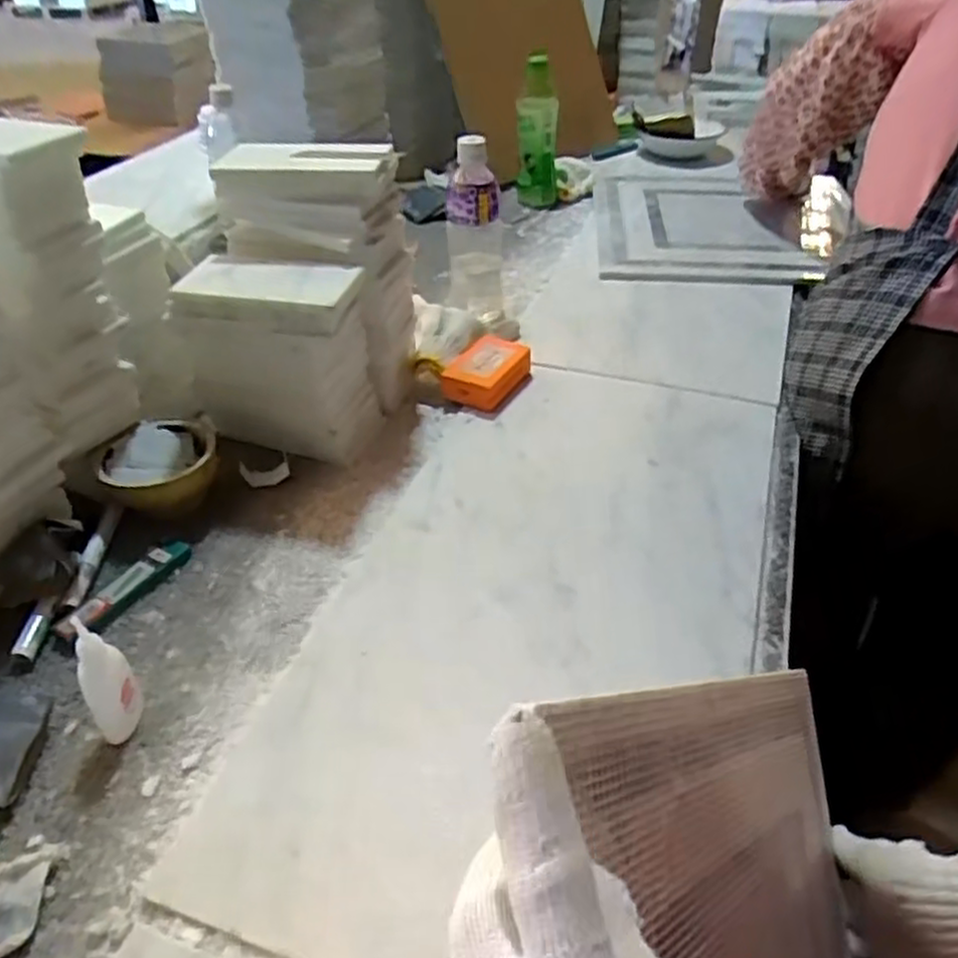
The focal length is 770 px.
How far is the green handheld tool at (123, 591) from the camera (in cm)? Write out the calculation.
Edges: (64, 639), (185, 543)
True size parallel to the image plane ~ 12.2 cm
Size in the image = sqrt((185 - 64)**2 + (639 - 543)**2) = 154 px
Depth = focal length * true size / size in the image = 770 * 12.2 / 154 = 61.0 cm
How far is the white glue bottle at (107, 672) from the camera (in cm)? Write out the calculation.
Edges: (72, 615), (129, 738)
True size parallel to the image plane ~ 8.6 cm
Size in the image = sqrt((129 - 72)**2 + (738 - 615)**2) = 136 px
Depth = focal length * true size / size in the image = 770 * 8.6 / 136 = 48.7 cm
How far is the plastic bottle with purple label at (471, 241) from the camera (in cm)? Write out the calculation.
Edges: (473, 134), (479, 319)
True size parallel to the image plane ~ 21.3 cm
Size in the image = sqrt((479 - 473)**2 + (319 - 134)**2) = 185 px
Depth = focal length * true size / size in the image = 770 * 21.3 / 185 = 88.7 cm
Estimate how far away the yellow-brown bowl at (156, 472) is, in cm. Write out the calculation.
Edges: (96, 466), (217, 466)
True size parallel to the image plane ~ 10.7 cm
Size in the image = 217 - 96 = 121 px
Depth = focal length * true size / size in the image = 770 * 10.7 / 121 = 68.1 cm
